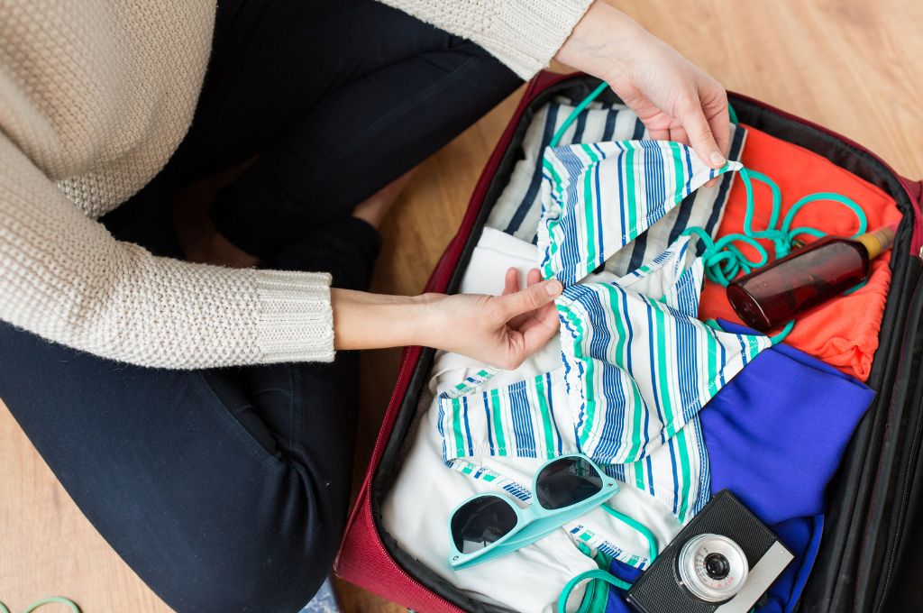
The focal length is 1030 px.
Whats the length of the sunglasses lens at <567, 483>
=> 56 millimeters.
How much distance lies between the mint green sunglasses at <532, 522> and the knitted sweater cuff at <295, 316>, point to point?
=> 262 millimeters.
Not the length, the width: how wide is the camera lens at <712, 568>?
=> 56 millimeters.
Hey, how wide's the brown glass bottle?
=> 52 millimeters.
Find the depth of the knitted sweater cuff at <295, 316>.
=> 810 millimeters.
